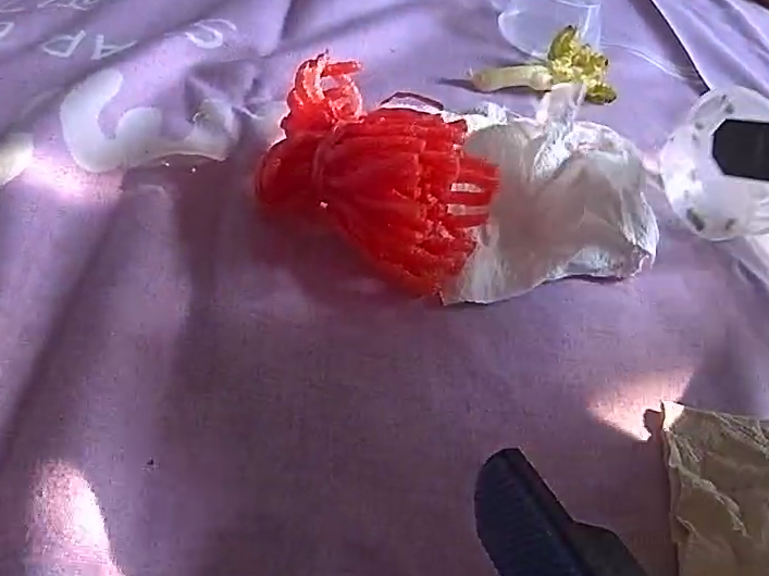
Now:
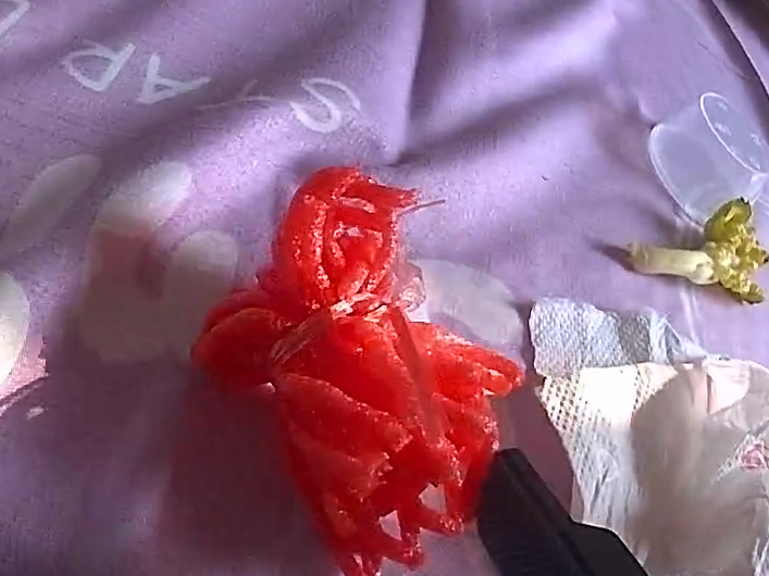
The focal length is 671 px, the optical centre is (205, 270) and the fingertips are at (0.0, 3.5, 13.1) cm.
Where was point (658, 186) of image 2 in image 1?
[506, 45]
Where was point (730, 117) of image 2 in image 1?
out of view
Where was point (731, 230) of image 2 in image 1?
[565, 49]
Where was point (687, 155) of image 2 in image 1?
[538, 25]
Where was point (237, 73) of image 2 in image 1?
[155, 33]
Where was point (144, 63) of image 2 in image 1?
[93, 39]
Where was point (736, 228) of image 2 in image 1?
[570, 46]
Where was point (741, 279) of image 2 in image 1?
[584, 79]
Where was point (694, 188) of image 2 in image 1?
[542, 41]
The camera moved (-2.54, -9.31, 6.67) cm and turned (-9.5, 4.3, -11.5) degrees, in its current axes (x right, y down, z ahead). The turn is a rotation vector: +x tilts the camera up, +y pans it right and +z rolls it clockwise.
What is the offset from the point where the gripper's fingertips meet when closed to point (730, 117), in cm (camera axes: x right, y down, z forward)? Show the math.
Same point in image 1: out of view, so can't triangulate
Depth by eye ≈ 20.3 cm
Right of the camera ≈ 21.1 cm
Down from the camera ≈ -6.1 cm
From the fingertips = (right, down, depth) − fingertips = (21.1, -6.1, 20.3) − (0.0, 3.5, 13.1) = (21.1, -9.6, 7.2) cm
Between the fingers? no
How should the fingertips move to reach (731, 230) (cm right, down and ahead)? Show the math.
Same point in image 1: (565, 49)
Lens distortion: too large to triangulate
Depth by eye ≈ 18.4 cm
Right of the camera ≈ 18.7 cm
Down from the camera ≈ -1.4 cm
From the fingertips = (right, down, depth) − fingertips = (18.7, -1.4, 18.4) − (0.0, 3.5, 13.1) = (18.7, -4.9, 5.3) cm
Between the fingers? no
